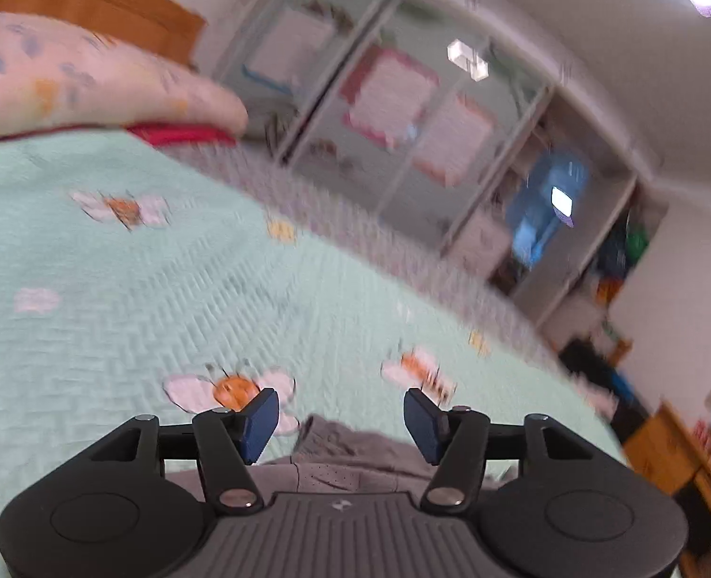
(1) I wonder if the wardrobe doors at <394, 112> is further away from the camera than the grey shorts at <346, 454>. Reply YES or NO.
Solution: YES
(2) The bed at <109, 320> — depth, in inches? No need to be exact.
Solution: 12 in
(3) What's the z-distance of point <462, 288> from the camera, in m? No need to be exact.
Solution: 1.37 m
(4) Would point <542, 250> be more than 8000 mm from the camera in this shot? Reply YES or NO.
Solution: NO
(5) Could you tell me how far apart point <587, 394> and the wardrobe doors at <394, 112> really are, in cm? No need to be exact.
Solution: 214 cm
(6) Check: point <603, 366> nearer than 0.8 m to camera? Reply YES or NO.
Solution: NO
